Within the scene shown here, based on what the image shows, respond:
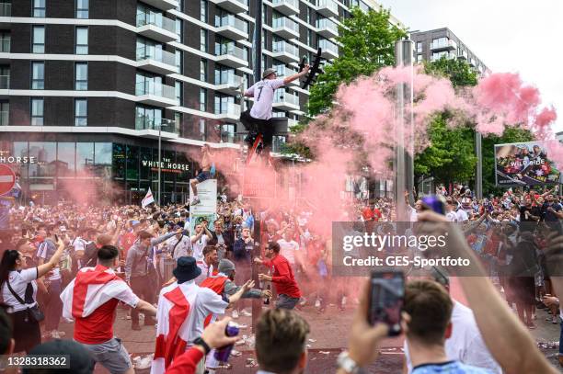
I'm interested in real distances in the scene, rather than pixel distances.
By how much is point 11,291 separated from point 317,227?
30.8 feet

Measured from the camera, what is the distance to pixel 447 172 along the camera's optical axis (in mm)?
36312

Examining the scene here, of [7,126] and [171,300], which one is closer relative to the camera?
[171,300]

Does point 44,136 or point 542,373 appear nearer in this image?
point 542,373

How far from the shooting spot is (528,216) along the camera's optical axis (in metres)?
12.0

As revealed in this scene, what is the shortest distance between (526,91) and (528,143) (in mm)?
8883

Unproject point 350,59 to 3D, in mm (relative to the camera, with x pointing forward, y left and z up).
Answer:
(25094, -3862, 7110)

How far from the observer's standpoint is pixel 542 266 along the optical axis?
9273 millimetres

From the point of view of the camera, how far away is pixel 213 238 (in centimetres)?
1294

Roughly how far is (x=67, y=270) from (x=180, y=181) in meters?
28.3

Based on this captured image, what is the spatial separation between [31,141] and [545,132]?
31920 millimetres

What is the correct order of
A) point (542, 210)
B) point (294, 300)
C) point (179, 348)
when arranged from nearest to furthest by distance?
point (179, 348) < point (294, 300) < point (542, 210)

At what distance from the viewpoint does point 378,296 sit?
168 centimetres

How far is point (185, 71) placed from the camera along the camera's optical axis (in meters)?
38.7

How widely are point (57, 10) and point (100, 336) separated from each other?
113ft

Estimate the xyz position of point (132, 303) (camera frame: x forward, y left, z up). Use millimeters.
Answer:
(5191, 1709, -1344)

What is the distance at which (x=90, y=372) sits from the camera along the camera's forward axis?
249 centimetres

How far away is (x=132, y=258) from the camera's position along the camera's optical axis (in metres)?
9.78

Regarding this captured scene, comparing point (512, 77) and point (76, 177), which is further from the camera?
point (76, 177)

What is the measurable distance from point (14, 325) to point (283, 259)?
4.37 metres

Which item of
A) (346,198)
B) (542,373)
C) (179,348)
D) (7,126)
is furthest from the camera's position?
(7,126)

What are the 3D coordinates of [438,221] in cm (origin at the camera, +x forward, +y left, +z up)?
(209, -73, -16)

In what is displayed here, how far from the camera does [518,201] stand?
55.4ft
